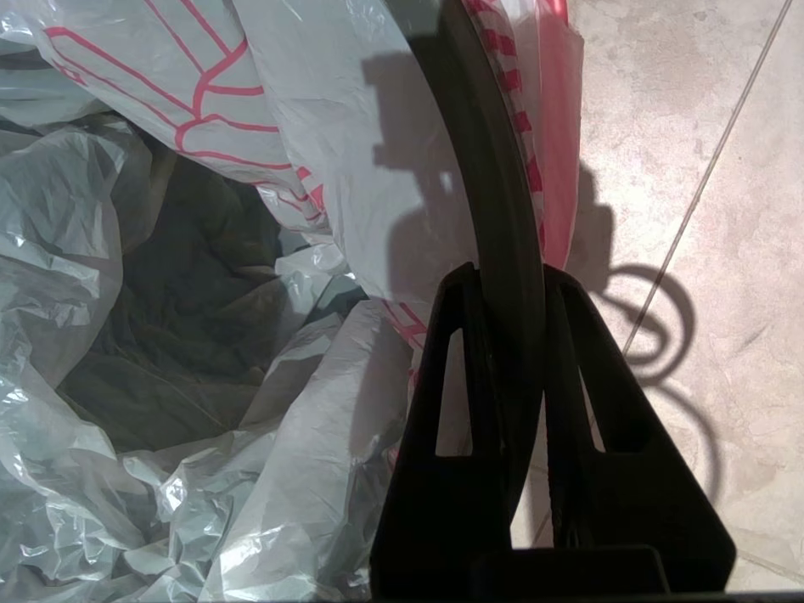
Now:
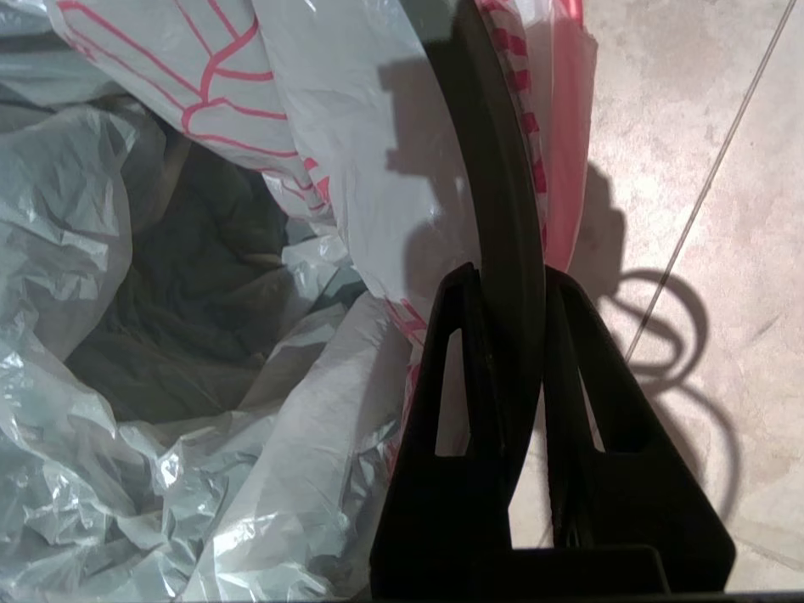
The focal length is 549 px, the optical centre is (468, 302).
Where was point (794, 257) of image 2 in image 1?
[780, 270]
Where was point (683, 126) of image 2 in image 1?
[673, 139]
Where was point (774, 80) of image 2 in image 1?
[762, 96]
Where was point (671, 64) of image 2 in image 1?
[661, 79]
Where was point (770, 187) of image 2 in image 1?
[757, 201]
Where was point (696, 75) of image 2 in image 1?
[686, 90]
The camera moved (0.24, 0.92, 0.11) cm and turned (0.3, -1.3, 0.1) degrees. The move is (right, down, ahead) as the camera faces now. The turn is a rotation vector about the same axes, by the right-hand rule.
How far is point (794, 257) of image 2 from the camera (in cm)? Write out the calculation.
In image 1: (780, 270)
Lens distortion: small
With the camera's turn undone = (780, 270) rotated by (-0.3, 1.3, -0.1) degrees = (797, 272)
Shift in y = 272 − 257 = 15 px
Pixels from centre = 272 − 302 = -30 px
Depth = (focal length × move down − pixels from centre × move ahead) ÷ shift = (549 × 0.92 − (-30) × 0.11) ÷ 15 = (505.08 − (-3.3)) ÷ 15 = 508.38 ÷ 15 = 33.9 cm
